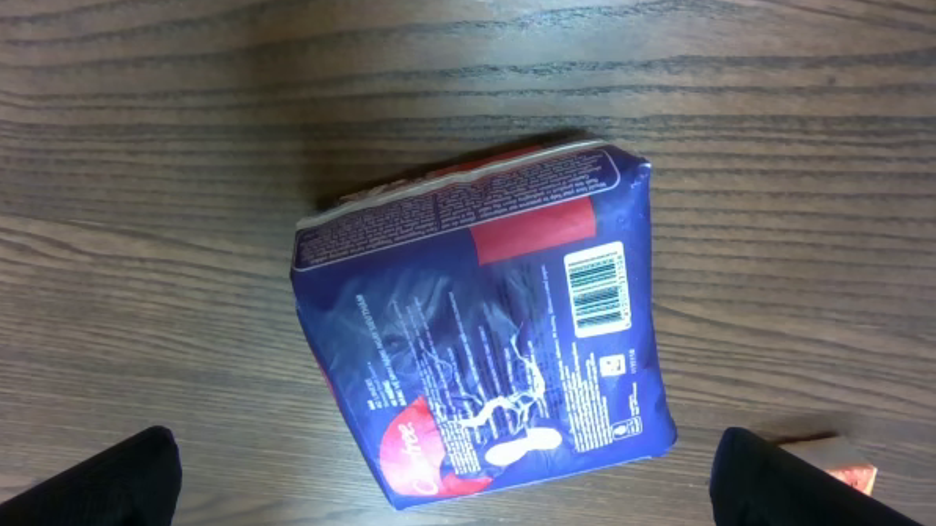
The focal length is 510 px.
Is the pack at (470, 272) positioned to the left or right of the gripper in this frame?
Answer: right
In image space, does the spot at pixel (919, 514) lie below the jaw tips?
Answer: yes
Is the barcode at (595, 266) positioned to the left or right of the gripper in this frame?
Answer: right
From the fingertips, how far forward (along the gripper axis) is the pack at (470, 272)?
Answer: 0.073 m
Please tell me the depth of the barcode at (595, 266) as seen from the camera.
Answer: 0.160 m
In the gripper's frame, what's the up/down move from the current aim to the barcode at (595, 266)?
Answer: up: 0.005 m
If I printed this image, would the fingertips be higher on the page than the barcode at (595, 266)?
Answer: no
